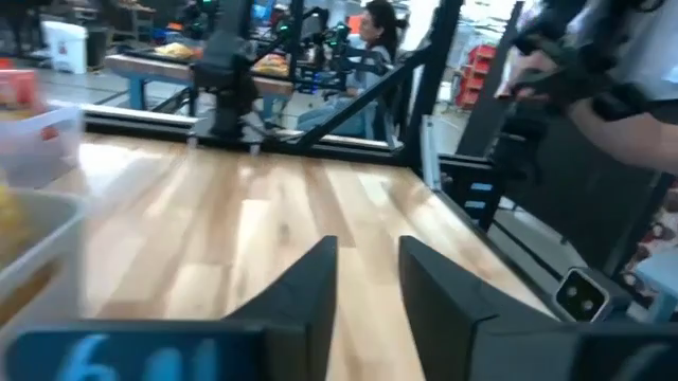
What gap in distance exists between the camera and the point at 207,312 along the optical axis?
0.875ft

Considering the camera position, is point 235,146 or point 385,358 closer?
point 385,358

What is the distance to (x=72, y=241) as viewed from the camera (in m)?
0.211

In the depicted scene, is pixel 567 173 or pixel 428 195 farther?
pixel 567 173

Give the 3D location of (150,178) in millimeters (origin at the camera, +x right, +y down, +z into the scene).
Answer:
(-258, -20, 462)

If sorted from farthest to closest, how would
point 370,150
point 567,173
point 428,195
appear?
point 567,173
point 370,150
point 428,195

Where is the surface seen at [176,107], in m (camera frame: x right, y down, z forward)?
(-1.152, -0.601, 2.385)

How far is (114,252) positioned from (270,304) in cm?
31.7

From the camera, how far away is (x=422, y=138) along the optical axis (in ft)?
2.167

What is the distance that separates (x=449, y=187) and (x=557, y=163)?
2.447m

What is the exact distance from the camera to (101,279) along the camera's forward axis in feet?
0.909

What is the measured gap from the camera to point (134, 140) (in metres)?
0.579

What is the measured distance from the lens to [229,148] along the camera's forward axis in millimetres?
624

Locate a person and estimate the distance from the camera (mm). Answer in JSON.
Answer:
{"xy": [376, 33], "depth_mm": 1770}

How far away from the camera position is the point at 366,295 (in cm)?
31.9

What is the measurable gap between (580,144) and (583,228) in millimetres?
621

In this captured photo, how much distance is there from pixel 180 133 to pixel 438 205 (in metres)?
0.462

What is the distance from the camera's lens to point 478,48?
4979mm
